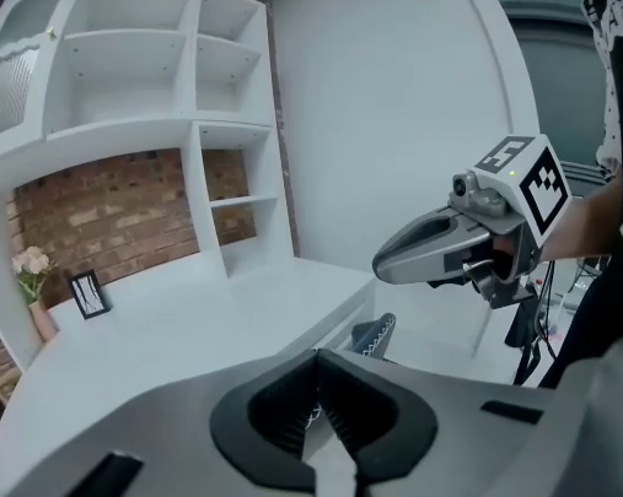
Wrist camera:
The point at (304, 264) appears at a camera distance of 26 inches.
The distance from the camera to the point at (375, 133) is 27 inches.
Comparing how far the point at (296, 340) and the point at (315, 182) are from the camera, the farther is the point at (315, 182).
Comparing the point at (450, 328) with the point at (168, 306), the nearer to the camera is the point at (168, 306).
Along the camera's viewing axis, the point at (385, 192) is 29 inches out.
